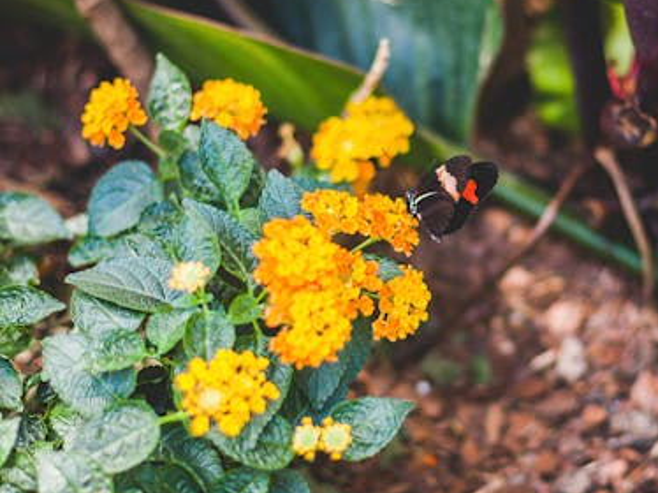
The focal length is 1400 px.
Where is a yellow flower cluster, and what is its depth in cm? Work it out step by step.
Location: (312, 289)
Edge pixels: (294, 217), (326, 361)
Size in pixels = sqrt((326 - 294)^2 + (361 - 217)^2) = 148 px
True size: about 4.7 cm
Distance = focal length * true size / size in pixels = 1400 * 4.7 / 148 = 44.5 cm
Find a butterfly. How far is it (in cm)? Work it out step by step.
Location: (451, 194)
Edge pixels: (419, 220), (489, 162)
Size in pixels = sqrt((489 - 419)^2 + (220 - 162)^2) = 91 px
True size: about 3.2 cm
Distance = focal length * true size / size in pixels = 1400 * 3.2 / 91 = 49.2 cm
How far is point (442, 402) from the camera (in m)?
0.653
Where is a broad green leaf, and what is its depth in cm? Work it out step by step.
Location: (129, 282)
Edge pixels: (65, 279), (178, 293)
Size in pixels = sqrt((178 - 65)^2 + (293 - 279)^2) = 114 px
True size: about 3.8 cm
Distance = focal length * true size / size in pixels = 1400 * 3.8 / 114 = 46.7 cm
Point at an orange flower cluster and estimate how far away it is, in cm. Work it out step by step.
Location: (365, 217)
Edge pixels: (303, 201), (417, 231)
Size in pixels = sqrt((417 - 303)^2 + (231 - 201)^2) = 118 px
True size: about 4.0 cm
Distance = focal length * true size / size in pixels = 1400 * 4.0 / 118 = 47.5 cm
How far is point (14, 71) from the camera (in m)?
0.769
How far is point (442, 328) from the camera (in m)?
0.664
